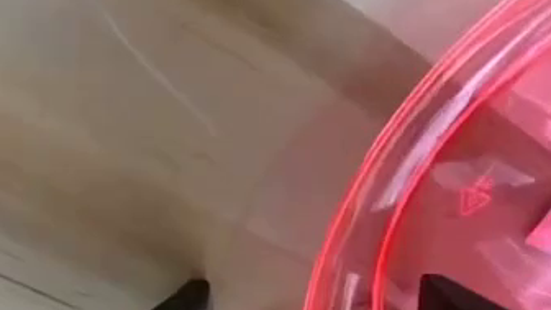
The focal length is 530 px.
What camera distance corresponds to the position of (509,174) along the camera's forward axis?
10.0cm

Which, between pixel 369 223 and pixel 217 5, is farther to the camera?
pixel 369 223

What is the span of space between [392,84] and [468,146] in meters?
0.022

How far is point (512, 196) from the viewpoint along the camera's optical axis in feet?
0.332

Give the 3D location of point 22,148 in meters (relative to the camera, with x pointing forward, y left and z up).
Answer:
(0.080, 0.038, 0.001)

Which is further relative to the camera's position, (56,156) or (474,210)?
(474,210)

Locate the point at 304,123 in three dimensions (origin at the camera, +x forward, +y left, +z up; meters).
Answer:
(0.084, -0.004, 0.005)

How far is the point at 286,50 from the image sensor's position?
7.8cm

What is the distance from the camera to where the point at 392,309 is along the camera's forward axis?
0.346 ft

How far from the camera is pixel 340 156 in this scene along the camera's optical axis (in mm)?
88

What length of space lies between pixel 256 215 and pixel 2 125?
41mm

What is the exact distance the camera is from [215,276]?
3.72 inches

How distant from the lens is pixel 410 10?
80 mm

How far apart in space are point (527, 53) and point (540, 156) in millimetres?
20

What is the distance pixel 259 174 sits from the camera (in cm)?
8.6

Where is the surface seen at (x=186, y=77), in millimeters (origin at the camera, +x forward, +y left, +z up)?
(78, 13, 11)

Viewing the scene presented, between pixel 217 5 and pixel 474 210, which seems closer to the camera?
pixel 217 5

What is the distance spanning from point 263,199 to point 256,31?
0.027 meters

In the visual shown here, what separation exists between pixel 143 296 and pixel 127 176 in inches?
0.95

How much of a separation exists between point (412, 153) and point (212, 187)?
0.114 feet

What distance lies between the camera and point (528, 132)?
9.6 cm
